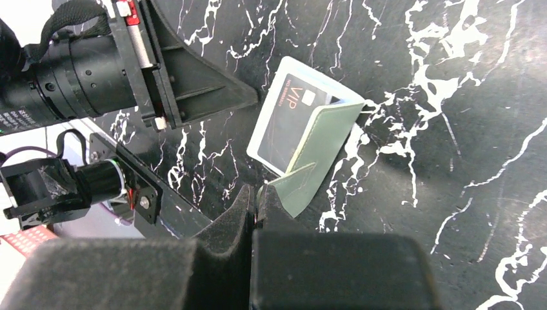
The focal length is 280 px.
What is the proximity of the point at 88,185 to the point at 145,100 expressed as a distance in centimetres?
27.0

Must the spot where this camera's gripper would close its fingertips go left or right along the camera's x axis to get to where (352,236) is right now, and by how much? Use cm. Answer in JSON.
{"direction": "right", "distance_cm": 1.7}

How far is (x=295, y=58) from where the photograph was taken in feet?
0.802

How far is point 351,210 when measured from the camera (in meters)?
0.246

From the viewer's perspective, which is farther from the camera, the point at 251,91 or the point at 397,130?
the point at 251,91

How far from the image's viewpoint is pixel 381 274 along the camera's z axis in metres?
0.030

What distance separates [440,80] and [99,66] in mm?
239

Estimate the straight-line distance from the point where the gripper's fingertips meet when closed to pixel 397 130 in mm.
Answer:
125

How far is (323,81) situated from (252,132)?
0.093 metres

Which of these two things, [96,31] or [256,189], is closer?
[96,31]

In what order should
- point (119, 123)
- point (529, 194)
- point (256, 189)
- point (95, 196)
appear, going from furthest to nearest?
1. point (119, 123)
2. point (95, 196)
3. point (256, 189)
4. point (529, 194)

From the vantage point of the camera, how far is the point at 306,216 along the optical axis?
0.897ft

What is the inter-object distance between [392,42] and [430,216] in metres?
0.131

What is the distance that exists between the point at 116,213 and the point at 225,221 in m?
0.502

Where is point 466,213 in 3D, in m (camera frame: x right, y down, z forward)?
(0.136, 0.039, 0.197)

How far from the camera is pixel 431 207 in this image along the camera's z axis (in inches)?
8.22

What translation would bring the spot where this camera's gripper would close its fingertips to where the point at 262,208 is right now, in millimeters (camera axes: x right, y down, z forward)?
(3, 2, -44)

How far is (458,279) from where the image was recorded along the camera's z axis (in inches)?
8.23

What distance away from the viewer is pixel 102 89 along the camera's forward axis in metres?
0.204

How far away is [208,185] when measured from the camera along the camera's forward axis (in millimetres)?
346

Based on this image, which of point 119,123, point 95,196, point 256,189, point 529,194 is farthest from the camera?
point 119,123

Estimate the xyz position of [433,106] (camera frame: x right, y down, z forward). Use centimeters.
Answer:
(11.2, -3.6, 19.4)

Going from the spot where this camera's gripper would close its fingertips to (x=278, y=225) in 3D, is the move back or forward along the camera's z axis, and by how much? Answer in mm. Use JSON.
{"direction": "back", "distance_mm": 62}

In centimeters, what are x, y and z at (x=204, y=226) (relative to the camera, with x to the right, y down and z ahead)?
(-9.2, 9.1, 37.2)

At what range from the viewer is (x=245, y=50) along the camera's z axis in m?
0.272

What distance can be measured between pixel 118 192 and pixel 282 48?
1.140 ft

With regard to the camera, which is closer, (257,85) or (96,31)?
(96,31)
